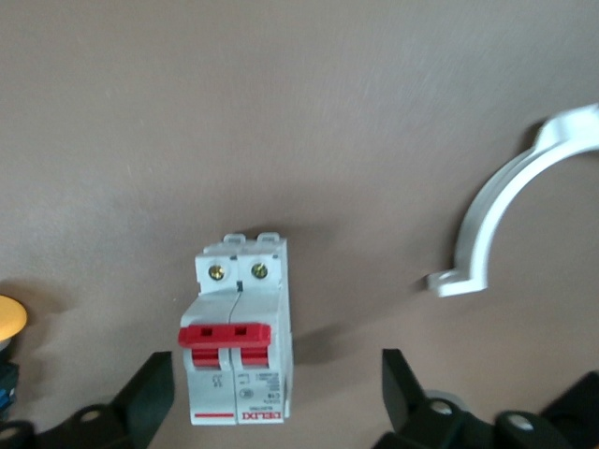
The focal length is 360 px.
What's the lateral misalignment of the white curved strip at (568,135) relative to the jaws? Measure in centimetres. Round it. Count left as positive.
-13
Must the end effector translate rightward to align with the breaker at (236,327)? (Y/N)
N.
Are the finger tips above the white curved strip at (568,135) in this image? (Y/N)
N.
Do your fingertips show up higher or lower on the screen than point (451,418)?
Higher.
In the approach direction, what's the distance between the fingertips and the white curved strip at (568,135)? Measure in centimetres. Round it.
1
